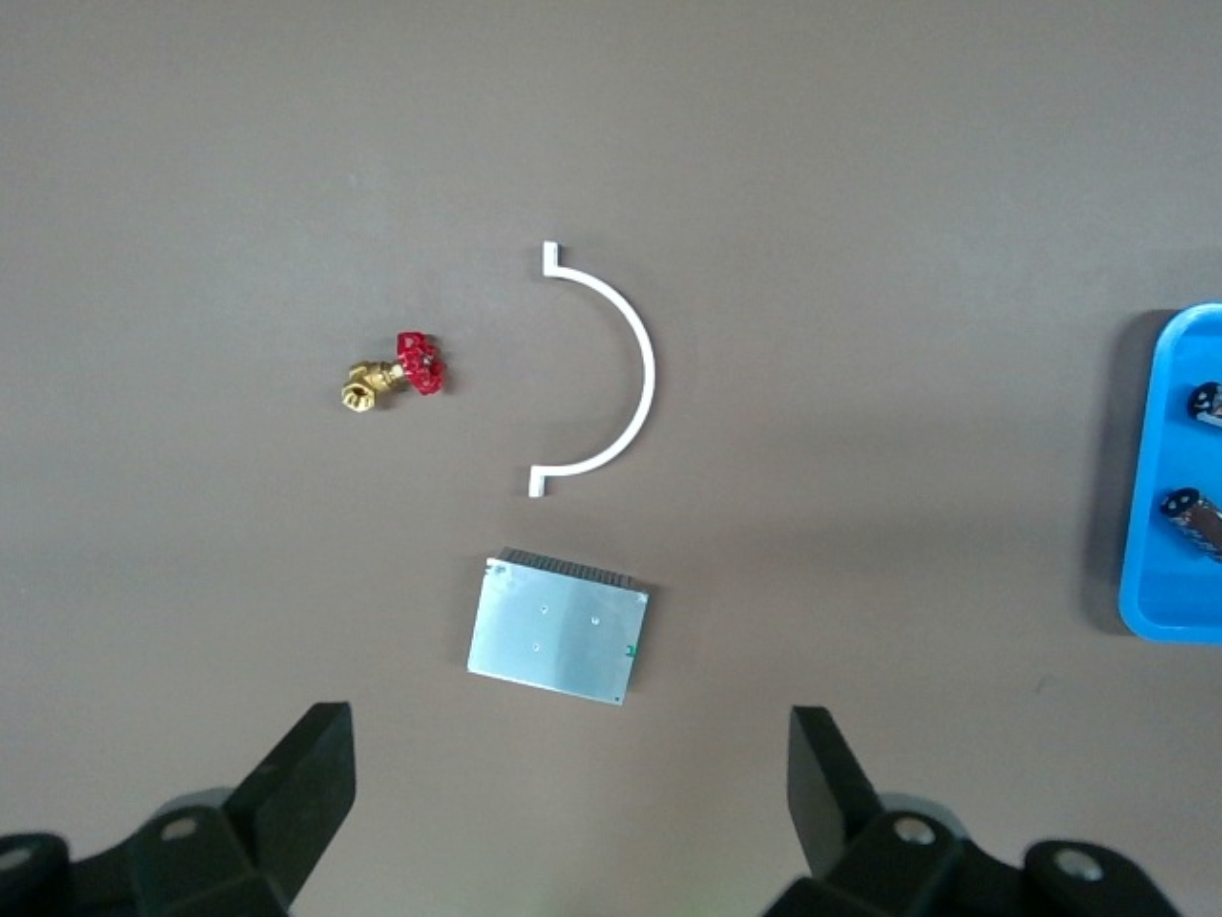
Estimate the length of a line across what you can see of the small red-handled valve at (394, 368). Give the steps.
Actual size ≈ 7.3 cm
Edges: (349, 381), (439, 357)
Size in the image = √((439 − 349)² + (381 − 357)²) = 93 px
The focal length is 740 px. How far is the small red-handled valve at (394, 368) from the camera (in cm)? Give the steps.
Depth = focal length × actual size / size in the image = 740 × 7.3 / 93 = 58.1 cm
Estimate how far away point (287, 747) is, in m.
0.129
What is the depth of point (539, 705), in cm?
64.3
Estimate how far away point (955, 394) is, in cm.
58.6
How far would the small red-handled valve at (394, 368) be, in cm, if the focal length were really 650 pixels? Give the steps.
Depth = focal length × actual size / size in the image = 650 × 7.3 / 93 = 51.0 cm
